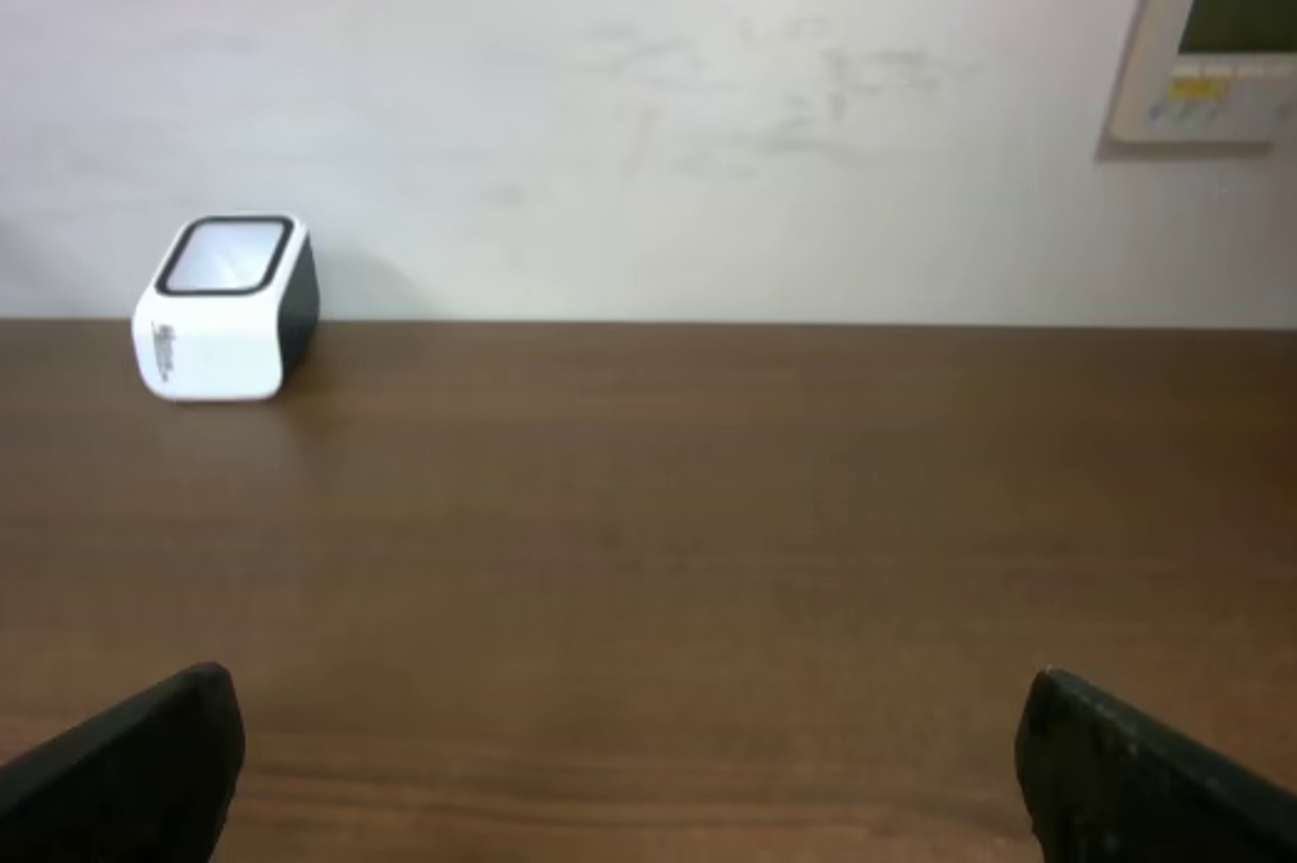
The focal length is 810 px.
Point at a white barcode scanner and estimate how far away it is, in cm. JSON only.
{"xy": [226, 308], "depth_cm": 49.0}
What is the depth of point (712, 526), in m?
0.400
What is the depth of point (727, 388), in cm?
53.3
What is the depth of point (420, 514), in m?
0.410
